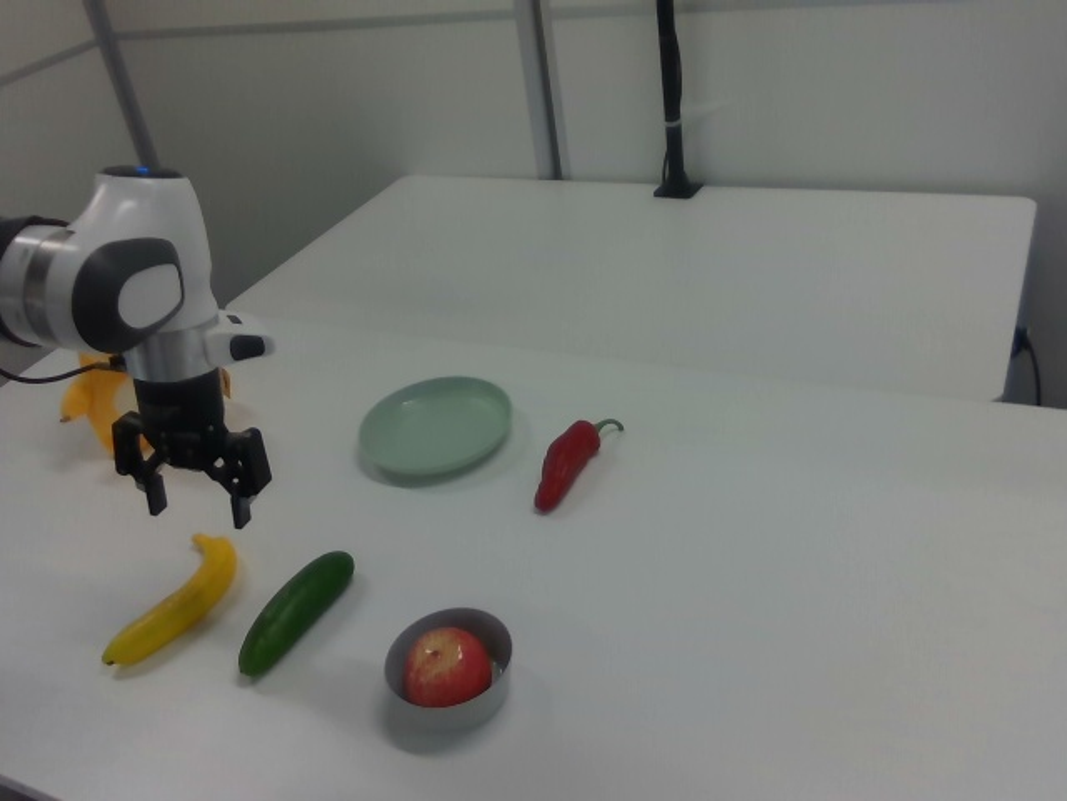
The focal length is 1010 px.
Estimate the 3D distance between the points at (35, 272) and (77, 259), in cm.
3.5
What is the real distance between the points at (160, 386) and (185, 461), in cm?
9.0
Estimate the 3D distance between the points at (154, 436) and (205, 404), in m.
0.076
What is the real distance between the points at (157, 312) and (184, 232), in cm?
8.0
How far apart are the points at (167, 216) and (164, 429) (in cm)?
20.2
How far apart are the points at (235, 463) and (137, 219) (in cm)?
26.7
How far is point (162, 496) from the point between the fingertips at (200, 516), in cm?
4.6
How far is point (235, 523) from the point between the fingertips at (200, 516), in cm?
4.8
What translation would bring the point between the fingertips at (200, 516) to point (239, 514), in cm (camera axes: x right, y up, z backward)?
4.6, 0.5, 2.6
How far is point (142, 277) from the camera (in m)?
0.790
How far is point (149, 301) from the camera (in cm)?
80.2
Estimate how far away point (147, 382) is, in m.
0.916
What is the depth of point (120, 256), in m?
0.781
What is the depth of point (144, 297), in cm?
79.7
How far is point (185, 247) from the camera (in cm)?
85.5
